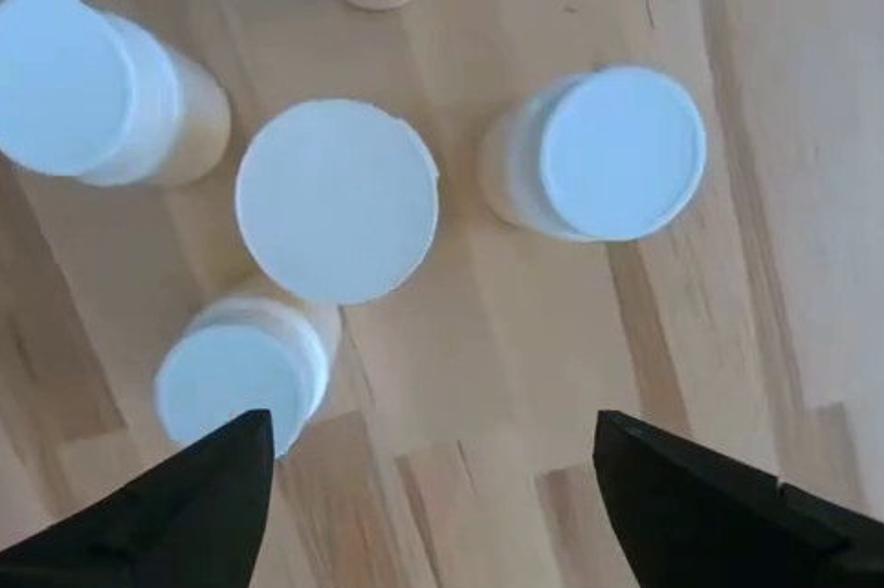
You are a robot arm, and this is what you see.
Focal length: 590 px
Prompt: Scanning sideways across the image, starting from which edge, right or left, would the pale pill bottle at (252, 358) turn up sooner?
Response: left

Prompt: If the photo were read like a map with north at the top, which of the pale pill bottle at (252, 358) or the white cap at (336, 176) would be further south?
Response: the pale pill bottle

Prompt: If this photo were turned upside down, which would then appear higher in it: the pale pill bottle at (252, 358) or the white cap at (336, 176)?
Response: the pale pill bottle

